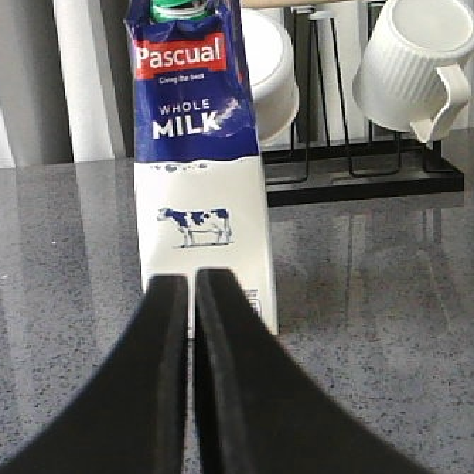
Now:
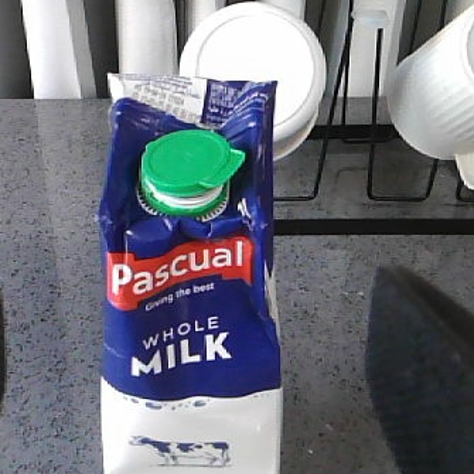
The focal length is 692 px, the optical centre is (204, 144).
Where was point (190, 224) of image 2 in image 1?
[183, 24]
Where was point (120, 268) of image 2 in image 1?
[141, 50]
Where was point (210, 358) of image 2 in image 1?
[206, 130]
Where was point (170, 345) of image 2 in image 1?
[178, 117]
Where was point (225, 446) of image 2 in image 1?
[226, 214]
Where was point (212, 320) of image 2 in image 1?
[205, 102]
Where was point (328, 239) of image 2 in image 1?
[321, 204]
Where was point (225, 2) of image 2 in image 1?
hidden
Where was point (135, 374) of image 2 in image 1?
[156, 136]
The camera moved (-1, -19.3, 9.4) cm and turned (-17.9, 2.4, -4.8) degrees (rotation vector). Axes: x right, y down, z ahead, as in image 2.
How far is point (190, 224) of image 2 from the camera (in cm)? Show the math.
Same point in image 1: (183, 24)
Lens distortion: small
Without the rotation = (183, 24) rotated by (17.9, -2.4, 4.8) degrees = (171, -223)
Parallax in y = -223 - 224 = -447 px
Pixels from centre = -223 - 144 = -367 px
Depth = (focal length * move down - pixels from centre * move ahead) / parallax = (692 * (-19.3) - (-367) * 9.4) / (-447) = (-13355.6 - (-3449.8)) / (-447) = -9905.8 / (-447) = 22.2 cm
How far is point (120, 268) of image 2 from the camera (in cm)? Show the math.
Same point in image 1: (141, 50)
Lens distortion: small
Without the rotation = (141, 50) rotated by (17.9, -2.4, 4.8) degrees = (122, -196)
Parallax in y = -196 - 268 = -464 px
Pixels from centre = -196 - 144 = -340 px
Depth = (focal length * move down - pixels from centre * move ahead) / parallax = (692 * (-19.3) - (-340) * 9.4) / (-464) = (-13355.6 - (-3196)) / (-464) = -10159.6 / (-464) = 21.9 cm
